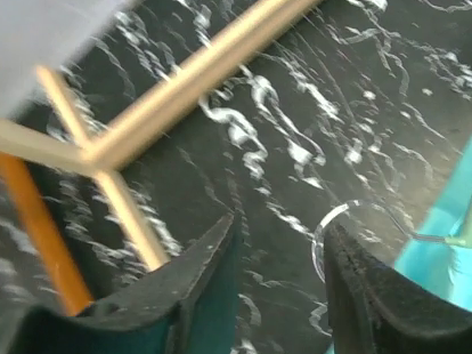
The wooden bar at pixel 169,102 lies ahead of the gripper tips, along the gripper axis, by 22.7 cm.
With respect to the fingers, the wooden bar at pixel 169,102 is located on the left.
